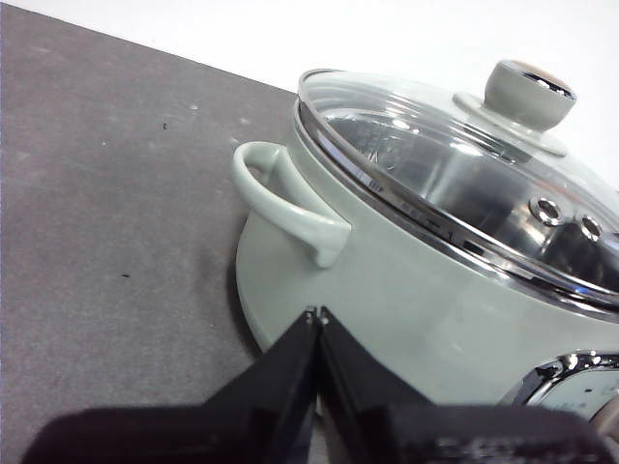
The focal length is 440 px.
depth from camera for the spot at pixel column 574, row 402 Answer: Around 18.5 centimeters.
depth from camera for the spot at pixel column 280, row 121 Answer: Around 61.4 centimeters.
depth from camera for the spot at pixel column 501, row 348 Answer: Around 17.1 centimeters.
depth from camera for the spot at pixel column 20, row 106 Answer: Around 40.1 centimeters.
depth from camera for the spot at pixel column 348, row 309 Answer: Around 19.3 centimeters.
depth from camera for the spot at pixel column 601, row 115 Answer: Around 89.7 centimeters.
